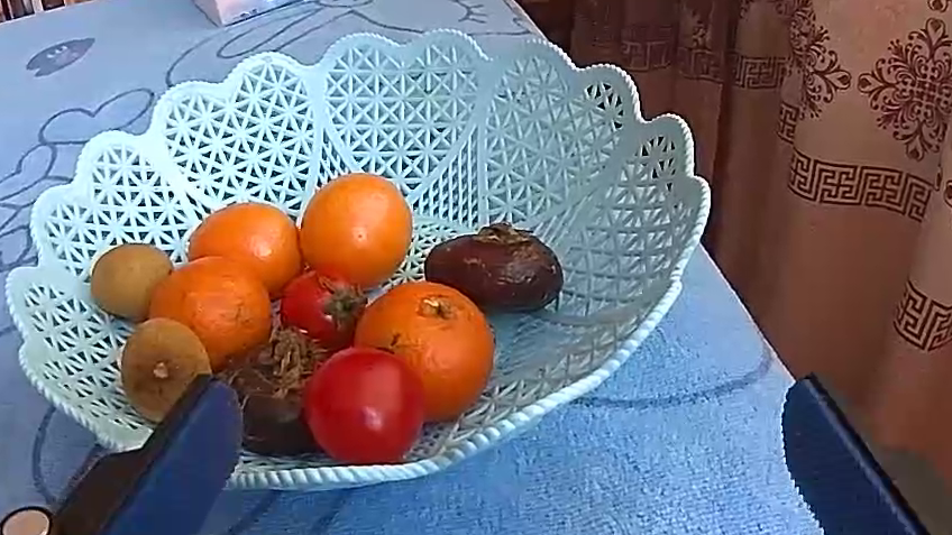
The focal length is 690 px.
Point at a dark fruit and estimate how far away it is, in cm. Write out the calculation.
Position in the image: (503, 267)
Endpoints: (448, 240), (557, 297)
Size in pixels = sqrt((557 - 448)^2 + (297 - 240)^2) = 123 px
Actual size ≈ 3.6 cm
Depth = focal length * actual size / size in pixels = 690 * 3.6 / 123 = 20.2 cm
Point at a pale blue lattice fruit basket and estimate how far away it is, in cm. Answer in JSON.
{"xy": [522, 136], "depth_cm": 27.2}
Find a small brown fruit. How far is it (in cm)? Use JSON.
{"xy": [161, 363], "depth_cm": 15.3}
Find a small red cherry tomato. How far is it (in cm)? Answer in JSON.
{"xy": [359, 404], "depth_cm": 14.7}
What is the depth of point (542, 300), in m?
0.201
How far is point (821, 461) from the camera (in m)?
0.089
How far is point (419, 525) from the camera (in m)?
0.155
